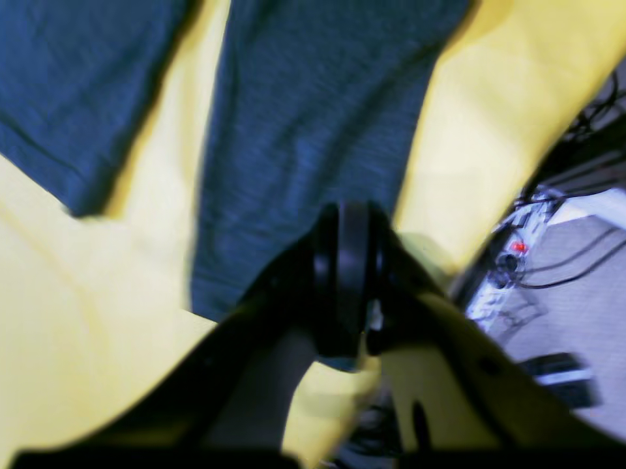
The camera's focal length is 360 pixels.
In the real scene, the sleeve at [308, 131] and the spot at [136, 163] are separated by 11 cm, point to point.
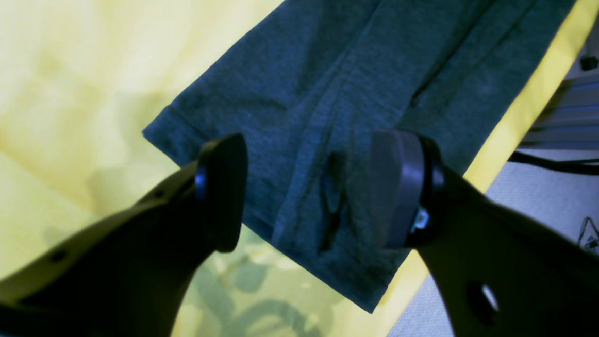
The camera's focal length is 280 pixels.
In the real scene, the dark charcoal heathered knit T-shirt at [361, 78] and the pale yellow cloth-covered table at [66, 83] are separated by 17 cm, point to point.
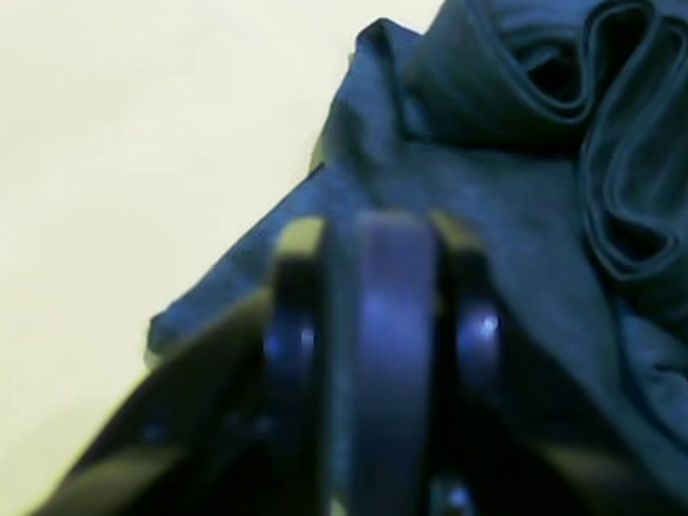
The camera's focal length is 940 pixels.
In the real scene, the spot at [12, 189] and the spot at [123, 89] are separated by 4 cm, point to point.
